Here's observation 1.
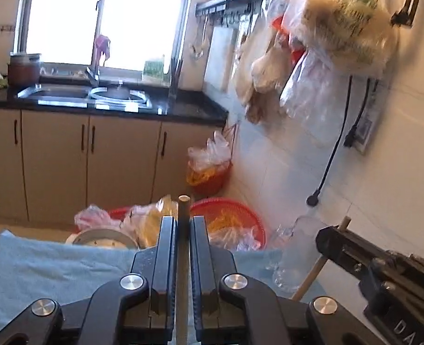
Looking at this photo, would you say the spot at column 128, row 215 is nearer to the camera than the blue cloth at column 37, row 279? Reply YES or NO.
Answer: NO
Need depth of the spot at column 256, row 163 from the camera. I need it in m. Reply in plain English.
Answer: 1.177 meters or so.
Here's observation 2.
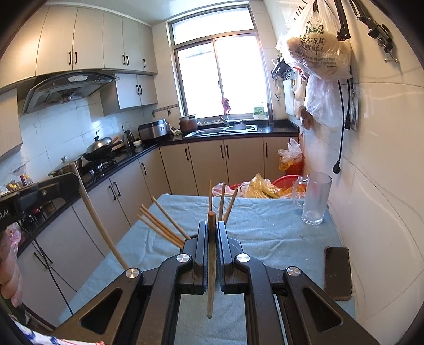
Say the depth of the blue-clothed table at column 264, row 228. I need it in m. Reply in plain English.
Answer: It's about 0.467 meters away.
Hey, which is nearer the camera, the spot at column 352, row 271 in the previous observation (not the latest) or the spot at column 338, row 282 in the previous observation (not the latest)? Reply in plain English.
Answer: That's the spot at column 352, row 271 in the previous observation (not the latest).
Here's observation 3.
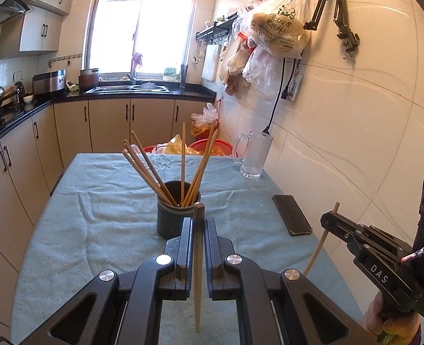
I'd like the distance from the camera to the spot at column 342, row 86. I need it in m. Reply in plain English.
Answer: I'd estimate 0.440 meters.
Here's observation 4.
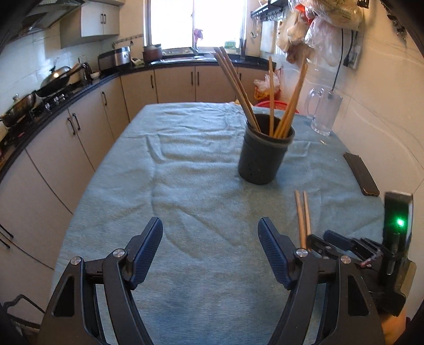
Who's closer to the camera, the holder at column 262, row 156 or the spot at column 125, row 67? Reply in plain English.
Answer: The holder at column 262, row 156 is nearer the lens.
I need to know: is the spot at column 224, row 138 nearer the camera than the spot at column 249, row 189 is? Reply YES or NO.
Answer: NO
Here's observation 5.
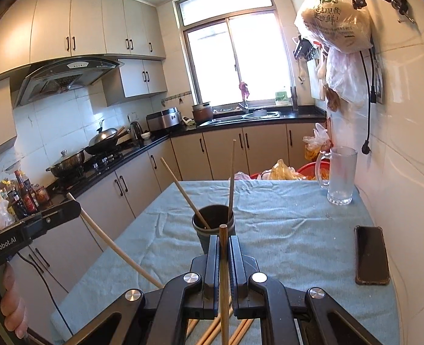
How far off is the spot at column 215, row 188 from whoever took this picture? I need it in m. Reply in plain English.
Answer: It's 0.665 meters away.
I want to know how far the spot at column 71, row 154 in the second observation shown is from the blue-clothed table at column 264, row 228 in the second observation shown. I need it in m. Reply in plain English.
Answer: ~1.673 meters
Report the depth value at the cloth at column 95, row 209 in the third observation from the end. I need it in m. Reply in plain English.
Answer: I'd say 0.366 meters.
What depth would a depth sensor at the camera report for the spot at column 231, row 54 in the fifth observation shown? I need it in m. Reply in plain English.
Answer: Looks like 1.847 meters.
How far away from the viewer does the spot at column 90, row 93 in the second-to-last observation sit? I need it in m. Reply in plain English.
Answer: Somewhere near 0.807 meters.
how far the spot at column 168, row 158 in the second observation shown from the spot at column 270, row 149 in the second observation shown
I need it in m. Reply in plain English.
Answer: That's roughly 1.069 meters.
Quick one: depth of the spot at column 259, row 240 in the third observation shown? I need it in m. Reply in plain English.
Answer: The depth is 0.406 meters.
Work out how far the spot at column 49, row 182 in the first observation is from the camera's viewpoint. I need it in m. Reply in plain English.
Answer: 1.380 meters.
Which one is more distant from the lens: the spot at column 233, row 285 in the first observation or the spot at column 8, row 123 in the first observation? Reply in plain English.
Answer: The spot at column 8, row 123 in the first observation, by depth.
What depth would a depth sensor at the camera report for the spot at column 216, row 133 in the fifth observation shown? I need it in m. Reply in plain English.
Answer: The spot at column 216, row 133 in the fifth observation shown sits about 1.617 meters away.
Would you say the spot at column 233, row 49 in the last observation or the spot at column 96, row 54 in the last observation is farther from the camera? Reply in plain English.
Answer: The farther one is the spot at column 233, row 49 in the last observation.
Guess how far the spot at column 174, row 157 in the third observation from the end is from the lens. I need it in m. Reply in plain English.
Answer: Somewhere near 0.643 meters.
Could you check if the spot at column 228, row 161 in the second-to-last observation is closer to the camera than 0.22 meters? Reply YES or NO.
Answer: NO
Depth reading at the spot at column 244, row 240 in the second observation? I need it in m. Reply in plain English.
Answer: Around 0.441 meters.
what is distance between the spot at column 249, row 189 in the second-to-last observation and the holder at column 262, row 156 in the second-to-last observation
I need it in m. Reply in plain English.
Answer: 0.065 meters
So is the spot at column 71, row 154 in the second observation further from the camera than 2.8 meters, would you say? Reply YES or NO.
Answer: NO
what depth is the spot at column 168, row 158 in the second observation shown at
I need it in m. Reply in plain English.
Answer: 1.736 meters or so.
